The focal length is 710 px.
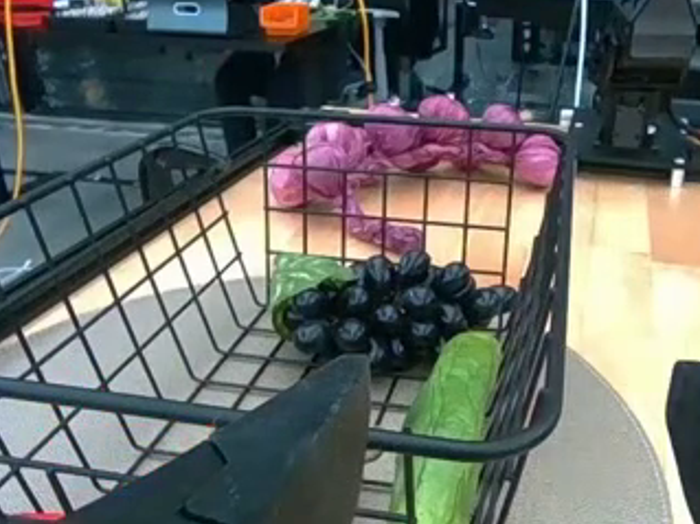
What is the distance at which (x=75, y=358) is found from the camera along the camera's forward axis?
44.9 centimetres

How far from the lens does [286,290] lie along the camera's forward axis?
16.21 inches

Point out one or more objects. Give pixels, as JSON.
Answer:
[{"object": "basket", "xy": [189, 305]}]

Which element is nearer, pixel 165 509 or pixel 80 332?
pixel 165 509

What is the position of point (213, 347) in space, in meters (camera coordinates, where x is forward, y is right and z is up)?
(0.458, -0.082, -0.053)

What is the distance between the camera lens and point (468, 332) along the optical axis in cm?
39.2

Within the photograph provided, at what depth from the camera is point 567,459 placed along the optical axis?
0.345 metres

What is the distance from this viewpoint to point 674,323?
466 millimetres

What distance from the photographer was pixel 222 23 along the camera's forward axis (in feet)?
6.946

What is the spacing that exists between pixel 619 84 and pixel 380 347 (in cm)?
41.0

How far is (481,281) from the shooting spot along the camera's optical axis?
527mm

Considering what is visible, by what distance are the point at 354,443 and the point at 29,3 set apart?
2652 mm

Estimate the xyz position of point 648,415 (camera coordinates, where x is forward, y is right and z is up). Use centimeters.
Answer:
(37.4, 16.6, -8.6)

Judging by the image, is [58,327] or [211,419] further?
[58,327]

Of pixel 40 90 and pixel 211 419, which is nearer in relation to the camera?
pixel 211 419

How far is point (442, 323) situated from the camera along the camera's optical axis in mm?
399

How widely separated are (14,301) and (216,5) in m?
1.790

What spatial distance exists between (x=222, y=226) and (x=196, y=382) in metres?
0.221
